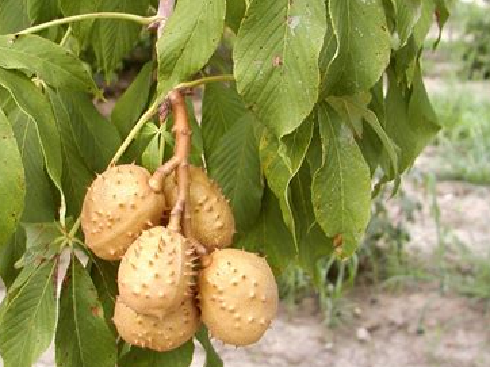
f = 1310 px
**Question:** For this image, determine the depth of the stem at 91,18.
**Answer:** approx. 70.8 centimetres

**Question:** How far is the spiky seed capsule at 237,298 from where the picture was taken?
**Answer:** approx. 62.0 centimetres

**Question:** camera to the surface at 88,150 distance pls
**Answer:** approx. 74.2 centimetres

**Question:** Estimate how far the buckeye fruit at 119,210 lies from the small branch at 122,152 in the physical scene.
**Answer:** approx. 4.5 centimetres

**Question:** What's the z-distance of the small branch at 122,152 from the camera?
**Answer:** approx. 66.6 centimetres

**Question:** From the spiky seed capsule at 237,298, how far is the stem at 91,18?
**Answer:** approx. 18.4 centimetres

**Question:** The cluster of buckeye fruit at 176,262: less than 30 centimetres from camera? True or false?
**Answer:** false

